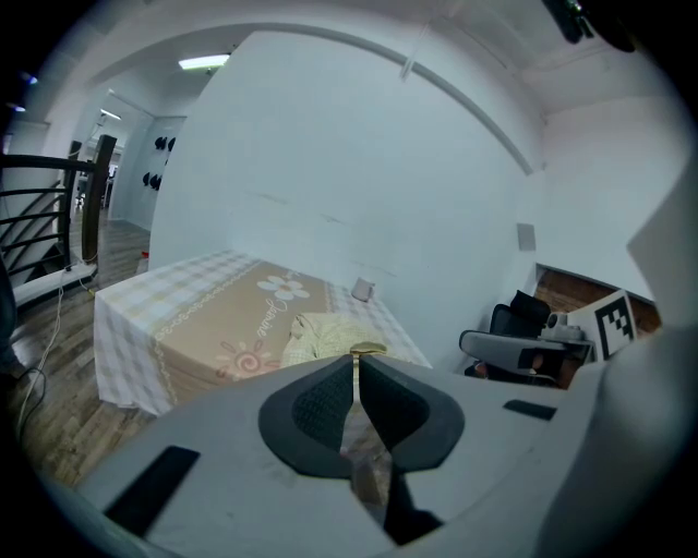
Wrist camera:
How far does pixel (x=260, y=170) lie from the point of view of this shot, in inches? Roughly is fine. 24 in
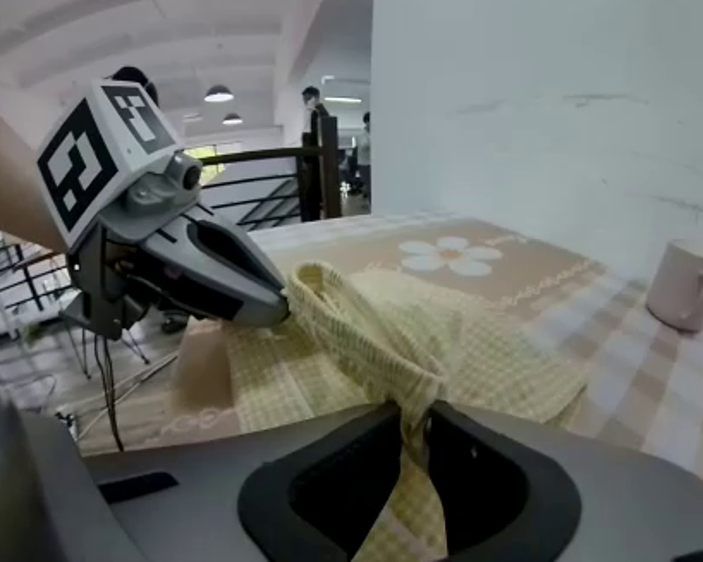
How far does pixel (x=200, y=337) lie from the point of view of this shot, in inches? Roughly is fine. 10 in
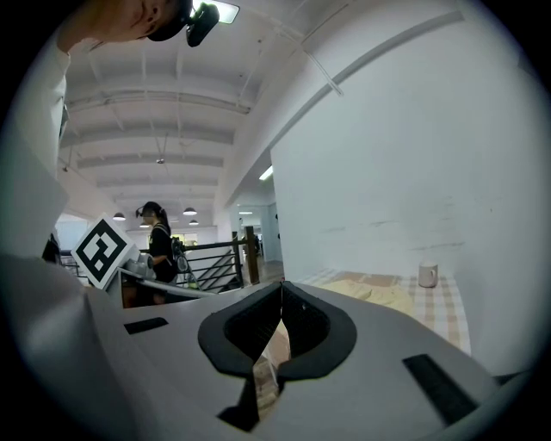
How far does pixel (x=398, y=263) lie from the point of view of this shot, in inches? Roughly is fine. 20 in
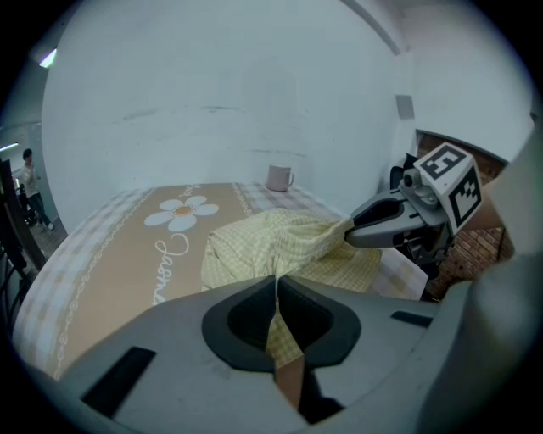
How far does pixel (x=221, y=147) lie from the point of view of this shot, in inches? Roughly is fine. 17 in
